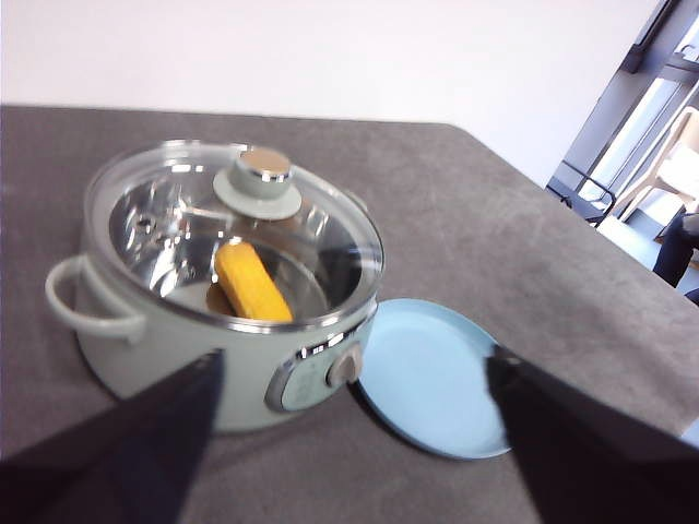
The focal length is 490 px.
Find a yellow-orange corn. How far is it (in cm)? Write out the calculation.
Pixel: (255, 281)
Edges: (227, 300), (270, 275)
Size in the image = sqrt((270 - 227)**2 + (300 - 275)**2) = 50 px
Real size ~ 4.4 cm
Depth = focal length * real size / size in the image = 490 * 4.4 / 50 = 43.1 cm
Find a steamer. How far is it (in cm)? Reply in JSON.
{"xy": [217, 295], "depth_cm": 48.1}
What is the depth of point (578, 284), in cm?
80.1
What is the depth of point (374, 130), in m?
1.035
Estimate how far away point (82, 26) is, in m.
0.682
